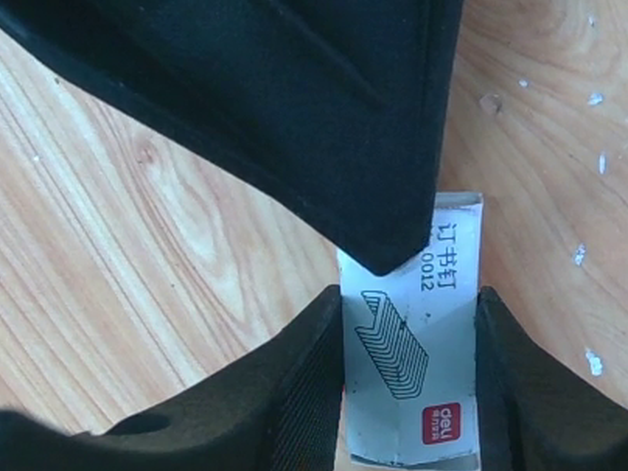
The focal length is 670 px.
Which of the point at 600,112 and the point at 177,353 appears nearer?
the point at 600,112

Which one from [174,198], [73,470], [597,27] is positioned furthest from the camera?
[174,198]

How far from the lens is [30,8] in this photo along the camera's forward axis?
8.2cm

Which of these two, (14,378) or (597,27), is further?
(14,378)

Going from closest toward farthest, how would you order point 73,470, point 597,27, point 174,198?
point 73,470 → point 597,27 → point 174,198

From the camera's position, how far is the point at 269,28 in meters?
0.093

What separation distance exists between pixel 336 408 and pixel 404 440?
21mm

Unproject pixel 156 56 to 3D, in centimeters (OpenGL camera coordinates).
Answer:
(-2.1, 2.4, -9.5)

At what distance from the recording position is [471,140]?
143 mm

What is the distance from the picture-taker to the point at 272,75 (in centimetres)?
9.7

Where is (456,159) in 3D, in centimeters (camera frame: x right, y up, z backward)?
(3.1, 1.7, -14.5)

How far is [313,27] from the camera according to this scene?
3.66 inches

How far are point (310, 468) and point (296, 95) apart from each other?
5.4cm

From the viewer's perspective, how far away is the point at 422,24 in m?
0.093

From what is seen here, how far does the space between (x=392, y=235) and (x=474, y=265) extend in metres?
0.024

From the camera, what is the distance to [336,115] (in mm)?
101

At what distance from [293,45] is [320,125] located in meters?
0.013

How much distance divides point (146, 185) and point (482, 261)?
0.077m

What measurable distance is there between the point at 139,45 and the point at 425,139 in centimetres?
4.3

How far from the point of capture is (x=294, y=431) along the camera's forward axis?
0.291ft

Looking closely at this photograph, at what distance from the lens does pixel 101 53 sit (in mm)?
89

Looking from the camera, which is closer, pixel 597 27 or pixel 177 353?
pixel 597 27

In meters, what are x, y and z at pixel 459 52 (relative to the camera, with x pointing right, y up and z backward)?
(0.031, 0.040, -0.140)
